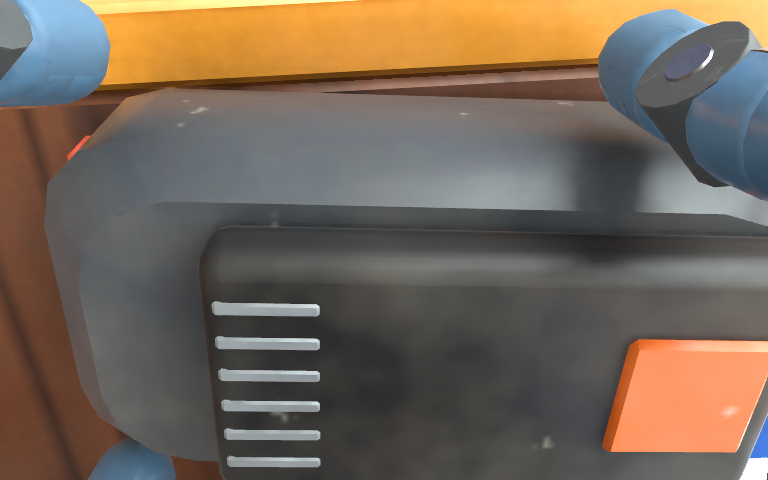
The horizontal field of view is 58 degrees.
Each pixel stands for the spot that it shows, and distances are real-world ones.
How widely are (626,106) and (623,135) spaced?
23 millimetres

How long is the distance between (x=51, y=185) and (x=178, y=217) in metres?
0.030

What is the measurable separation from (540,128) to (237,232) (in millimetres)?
71

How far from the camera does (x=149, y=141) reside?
139 mm

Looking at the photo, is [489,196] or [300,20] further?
[300,20]

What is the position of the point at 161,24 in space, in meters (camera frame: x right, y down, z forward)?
(-0.054, -0.052, 0.167)

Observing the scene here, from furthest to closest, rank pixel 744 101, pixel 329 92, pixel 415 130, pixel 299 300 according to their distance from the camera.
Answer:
pixel 329 92 → pixel 415 130 → pixel 299 300 → pixel 744 101

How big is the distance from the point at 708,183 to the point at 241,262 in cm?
8.3

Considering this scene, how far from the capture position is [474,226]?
13.8 cm

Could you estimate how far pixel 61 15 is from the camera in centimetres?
12.3

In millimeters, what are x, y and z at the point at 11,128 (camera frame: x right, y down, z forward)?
(-96, -29, 179)

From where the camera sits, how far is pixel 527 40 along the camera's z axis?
0.172m

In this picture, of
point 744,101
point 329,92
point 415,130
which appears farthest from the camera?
point 329,92

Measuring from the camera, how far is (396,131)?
0.150 meters

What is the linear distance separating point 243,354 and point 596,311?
6.8 cm

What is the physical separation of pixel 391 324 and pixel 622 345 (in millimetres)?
46

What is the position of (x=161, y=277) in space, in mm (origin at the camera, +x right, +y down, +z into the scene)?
(-45, 8, 141)

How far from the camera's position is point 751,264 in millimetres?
131

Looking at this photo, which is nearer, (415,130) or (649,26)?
(649,26)

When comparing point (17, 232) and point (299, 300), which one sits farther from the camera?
point (17, 232)

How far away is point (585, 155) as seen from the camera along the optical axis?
0.143 meters

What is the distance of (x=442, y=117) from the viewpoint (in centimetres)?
15.9

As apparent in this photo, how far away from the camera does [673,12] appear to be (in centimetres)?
13.3
